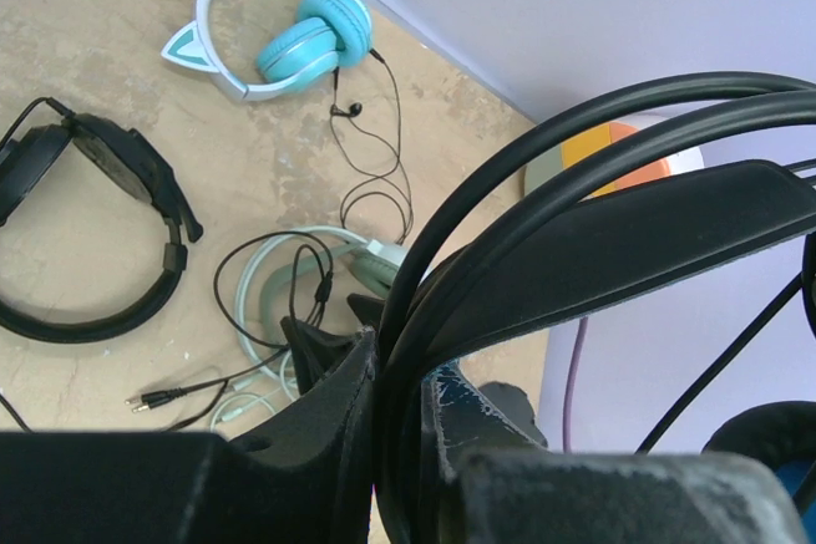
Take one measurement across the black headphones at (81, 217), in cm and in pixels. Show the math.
Actual span ≈ 18.0 cm
Edge pixels: (24, 336), (124, 130)
Apparent span = sqrt((124 - 24)^2 + (336 - 130)^2) = 229 px
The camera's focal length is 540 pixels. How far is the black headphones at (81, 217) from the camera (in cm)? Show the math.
Depth = focal length * actual span / apparent span = 540 * 18.0 / 229 = 42.4 cm
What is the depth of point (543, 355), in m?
0.967
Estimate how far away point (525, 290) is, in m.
0.108
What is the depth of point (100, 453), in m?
0.034
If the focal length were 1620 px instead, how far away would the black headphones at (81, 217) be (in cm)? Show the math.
Depth = focal length * actual span / apparent span = 1620 * 18.0 / 229 = 127.3 cm
